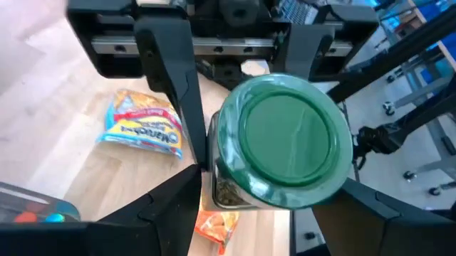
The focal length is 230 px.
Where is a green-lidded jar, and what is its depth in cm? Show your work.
Position in the image: (281, 146)
Endpoints: (279, 74), (281, 207)
Size in pixels = sqrt((281 - 279)^2 + (207 - 74)^2) = 133 px
Physical size: about 4.3 cm
Depth = focal length * physical size / size in pixels = 230 * 4.3 / 133 = 7.4 cm
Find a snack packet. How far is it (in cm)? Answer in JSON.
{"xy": [143, 121], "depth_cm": 39.0}
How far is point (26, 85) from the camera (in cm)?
35.0
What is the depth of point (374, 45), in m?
4.298
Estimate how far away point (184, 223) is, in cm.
8.0
